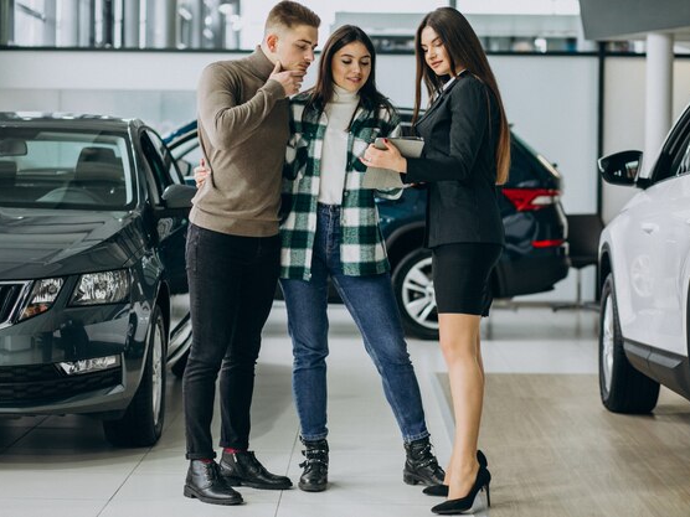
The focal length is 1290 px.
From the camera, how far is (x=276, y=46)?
4.30 metres

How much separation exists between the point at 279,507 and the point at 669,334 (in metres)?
1.66

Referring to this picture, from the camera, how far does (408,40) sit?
1243cm

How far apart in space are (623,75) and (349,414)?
284 inches

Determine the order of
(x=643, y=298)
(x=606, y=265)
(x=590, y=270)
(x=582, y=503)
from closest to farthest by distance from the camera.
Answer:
(x=582, y=503)
(x=643, y=298)
(x=606, y=265)
(x=590, y=270)

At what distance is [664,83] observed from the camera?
10.9 metres

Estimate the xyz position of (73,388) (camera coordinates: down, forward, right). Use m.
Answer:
(0.48, 4.78, -1.00)

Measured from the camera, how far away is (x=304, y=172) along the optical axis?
4465mm

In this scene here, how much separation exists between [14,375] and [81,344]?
26 cm

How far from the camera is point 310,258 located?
14.7ft

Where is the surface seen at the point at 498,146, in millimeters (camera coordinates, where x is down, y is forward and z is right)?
(-364, 4208, 499)

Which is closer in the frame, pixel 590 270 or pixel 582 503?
pixel 582 503

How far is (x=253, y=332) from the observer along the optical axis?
180 inches

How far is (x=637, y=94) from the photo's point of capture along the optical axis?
40.8 feet

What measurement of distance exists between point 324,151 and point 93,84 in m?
8.47

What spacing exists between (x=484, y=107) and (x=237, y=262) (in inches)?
38.5

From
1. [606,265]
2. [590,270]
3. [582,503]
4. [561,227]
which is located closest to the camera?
[582,503]

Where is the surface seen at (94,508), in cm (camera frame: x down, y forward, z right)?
(83, 429, -83)

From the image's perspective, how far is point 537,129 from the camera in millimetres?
12449

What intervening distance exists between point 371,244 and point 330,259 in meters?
0.15

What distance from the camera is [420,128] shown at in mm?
4321

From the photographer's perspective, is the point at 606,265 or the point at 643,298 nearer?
the point at 643,298
